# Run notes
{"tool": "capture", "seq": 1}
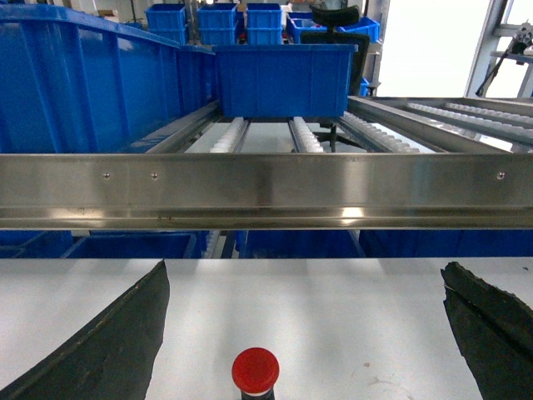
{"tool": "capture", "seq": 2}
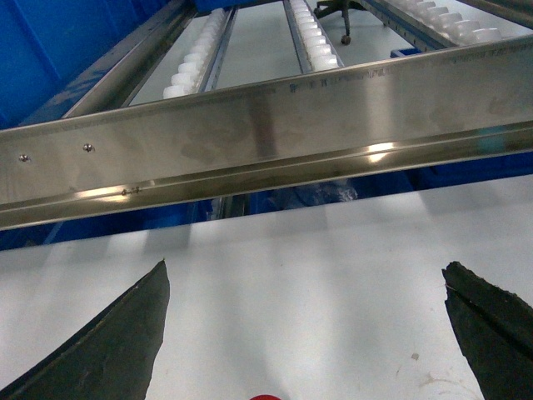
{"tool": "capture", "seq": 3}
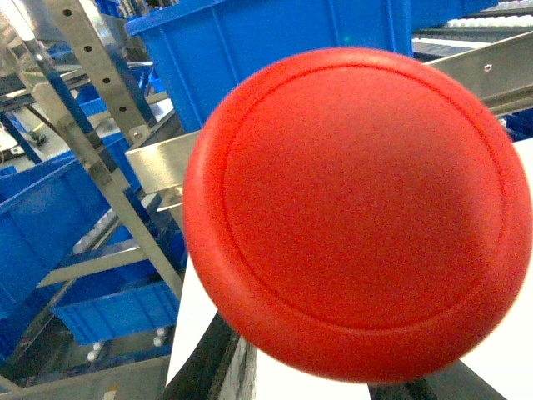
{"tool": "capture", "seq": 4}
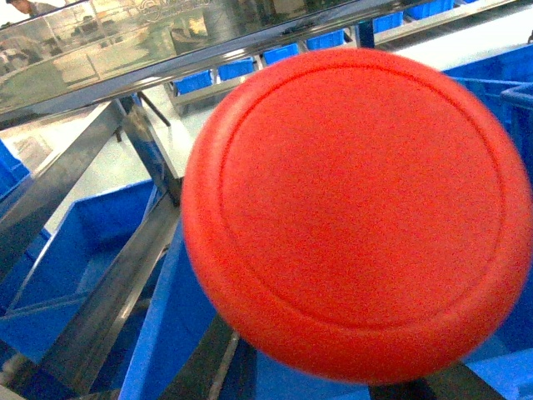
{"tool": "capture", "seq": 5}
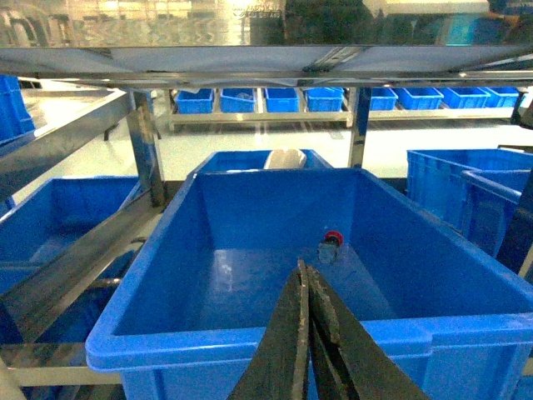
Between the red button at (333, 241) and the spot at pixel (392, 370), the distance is sixty-four centimetres.
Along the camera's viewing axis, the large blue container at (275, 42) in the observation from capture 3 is forty-one centimetres out.
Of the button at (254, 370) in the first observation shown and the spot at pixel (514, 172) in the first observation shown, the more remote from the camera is the spot at pixel (514, 172) in the first observation shown.
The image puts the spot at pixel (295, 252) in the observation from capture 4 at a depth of six centimetres.
